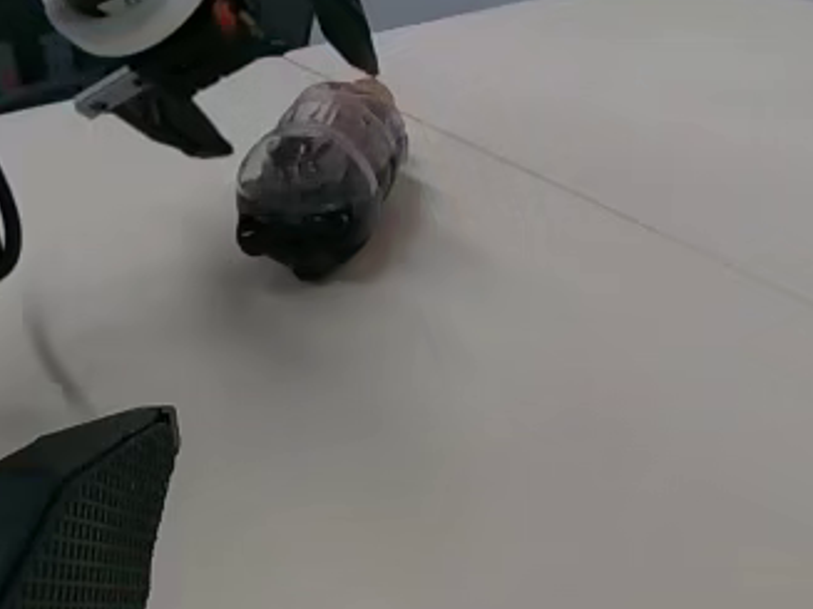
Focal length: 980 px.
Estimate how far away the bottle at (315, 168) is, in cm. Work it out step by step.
Physical span ≈ 6.1 cm
Edge pixels: (258, 142), (385, 200)
Apparent span = √((385 - 258)² + (200 - 142)²) = 140 px
Distance from the camera = focal length · physical span / apparent span = 980 · 6.1 / 140 = 42.7 cm
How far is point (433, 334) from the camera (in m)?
0.38
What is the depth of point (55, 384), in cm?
36.2
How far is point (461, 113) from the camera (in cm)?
59.9
